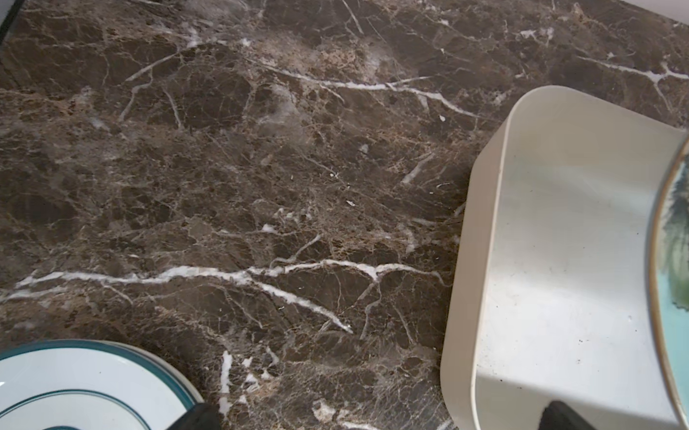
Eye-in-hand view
Estimate the camera's range to the point at (22, 420). Report lengths in inches.
8.2in
Say which is more distant from the camera: the point at (385, 347) or the point at (419, 17).
the point at (419, 17)
Say the depth of the point at (406, 363). Report lengths in inches.
9.6in
What's the depth to the point at (528, 392) in inches?
9.5in
Distance of the point at (185, 134) from the lens in inches?
11.2in
distance the point at (185, 134) and the point at (419, 17)
Report lengths in inches.
9.8in
How far does the camera sit from the point at (356, 94) in inches?
12.2in
